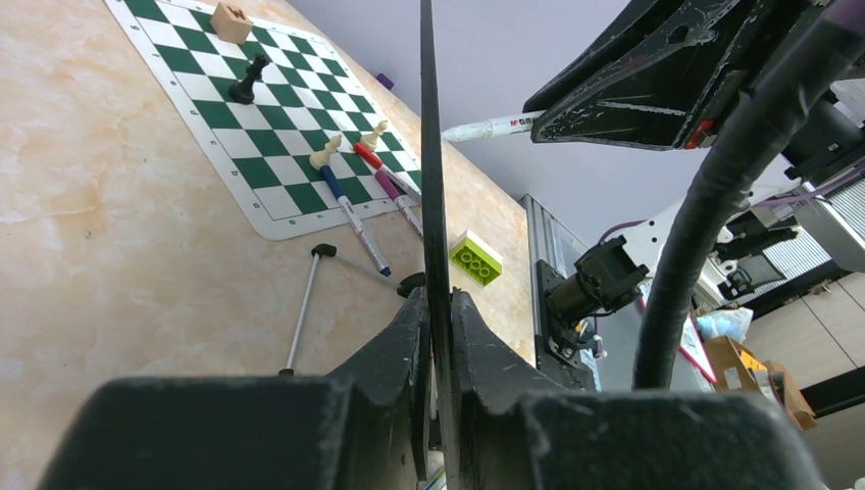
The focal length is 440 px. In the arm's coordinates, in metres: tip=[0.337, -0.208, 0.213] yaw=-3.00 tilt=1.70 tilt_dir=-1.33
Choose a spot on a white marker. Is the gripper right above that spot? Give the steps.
White marker: pixel (509, 125)
Where the gripper would land: (231, 486)
Error right in the image ≈ 0.027 m
Error up in the image ≈ 0.123 m
Image right, in the arm's axes = (cos(yaw), sin(yaw)) = (cos(-3.00), sin(-3.00)) = (-0.990, -0.141)
Image up, in the arm's axes = (-sin(yaw), cos(yaw)) = (0.141, -0.990)
Move = error right * image right + error up * image up = 0.027 * (-0.990, -0.141) + 0.123 * (0.141, -0.990) = (-0.009, -0.126) m
Goal = tip + move = (0.337, -0.208) + (-0.009, -0.126) = (0.328, -0.334) m
Distance to move = sqrt((-0.009)^2 + (-0.126)^2) = 0.126 m
Lined up (within 0.02 m)? 0.126 >= 0.02, so no
